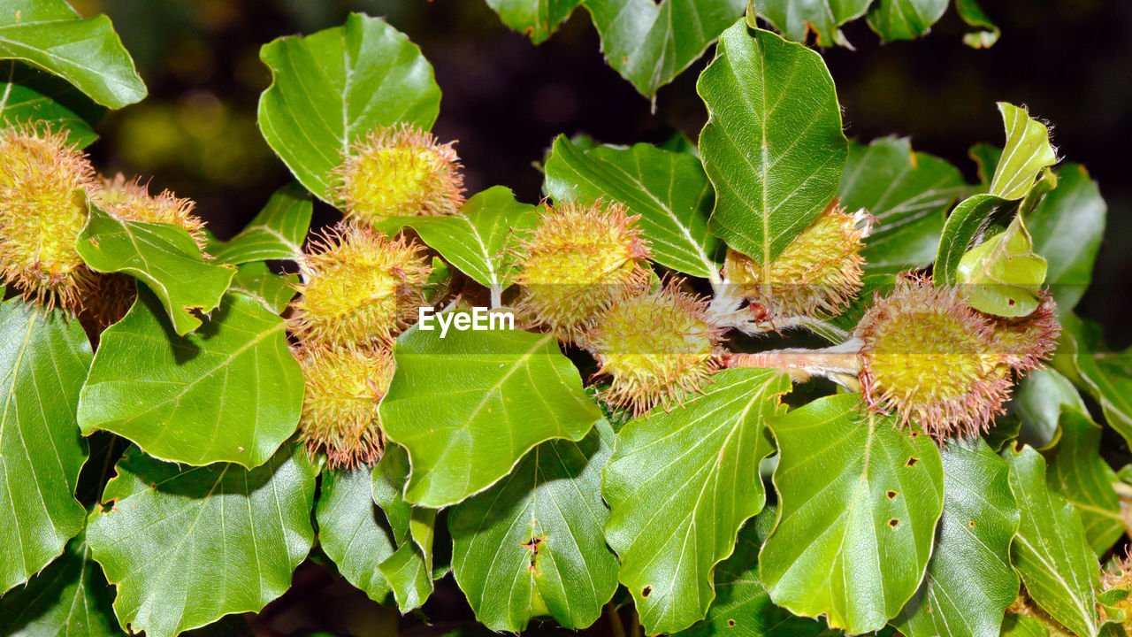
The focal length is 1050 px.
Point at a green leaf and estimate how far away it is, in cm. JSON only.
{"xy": [688, 492], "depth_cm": 16.8}
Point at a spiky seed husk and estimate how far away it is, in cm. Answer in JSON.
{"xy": [932, 359], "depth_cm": 15.7}
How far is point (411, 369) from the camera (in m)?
0.15
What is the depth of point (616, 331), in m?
0.16
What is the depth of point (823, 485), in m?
0.16
